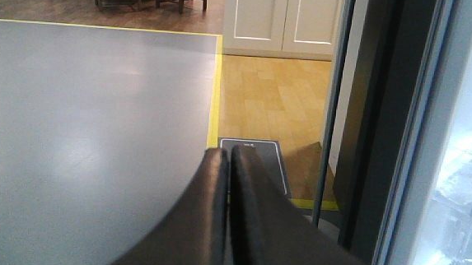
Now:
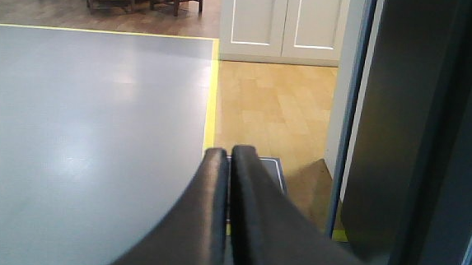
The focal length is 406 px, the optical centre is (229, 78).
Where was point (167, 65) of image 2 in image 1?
[173, 58]
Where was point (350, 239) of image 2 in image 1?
[340, 207]
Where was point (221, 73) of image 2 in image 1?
[225, 66]
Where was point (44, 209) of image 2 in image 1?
[65, 181]
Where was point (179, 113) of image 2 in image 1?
[186, 102]
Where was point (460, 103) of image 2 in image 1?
[393, 48]
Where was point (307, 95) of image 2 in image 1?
[306, 86]
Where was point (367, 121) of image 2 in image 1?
[355, 100]
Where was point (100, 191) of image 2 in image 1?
[114, 167]
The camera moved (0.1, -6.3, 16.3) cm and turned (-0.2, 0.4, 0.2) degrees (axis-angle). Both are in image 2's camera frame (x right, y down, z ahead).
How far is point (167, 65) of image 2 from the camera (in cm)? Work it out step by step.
In image 1: (173, 58)
Lens distortion: small
Corrected for the turn = (173, 58) rotated by (0.2, -0.4, -0.2) degrees = (170, 57)
Disparity in y = 57 - 65 = -8 px, too small to triangulate
Estimated depth ≈ 299.6 cm
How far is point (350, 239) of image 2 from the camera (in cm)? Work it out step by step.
In image 1: (340, 207)
Lens distortion: small
Corrected for the turn = (340, 207) rotated by (0.2, -0.4, -0.2) degrees = (337, 205)
Disparity in y = 205 - 239 = -34 px
Pixels from centre = 205 - 78 = 127 px
Depth = (focal length · move down - pixels from centre · move ahead) / disparity = (406 · (-6.3) - 127 · 16.3) / (-34) = (-2557.8 - 2070.1) / (-34) = -4627.9 / (-34) = 136.1 cm
